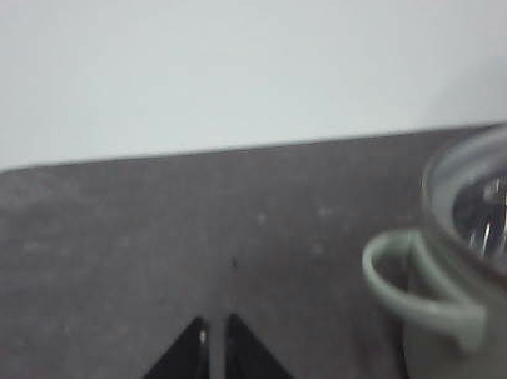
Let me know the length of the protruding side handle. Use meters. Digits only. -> 0.075
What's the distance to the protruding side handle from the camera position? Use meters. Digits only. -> 0.249
